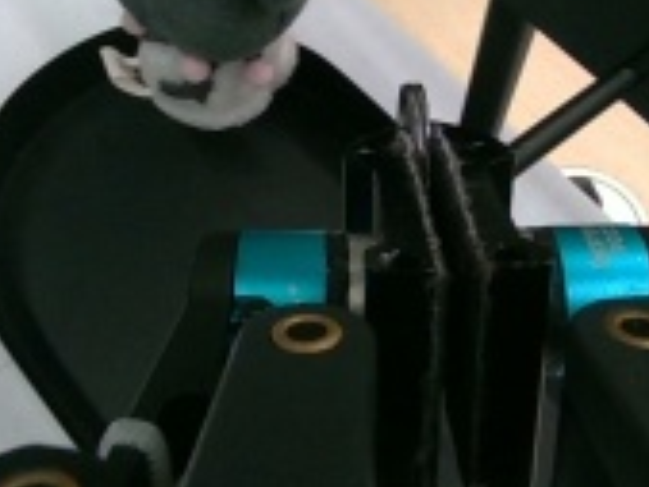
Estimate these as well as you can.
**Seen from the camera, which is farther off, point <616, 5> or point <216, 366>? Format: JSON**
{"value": "point <616, 5>"}

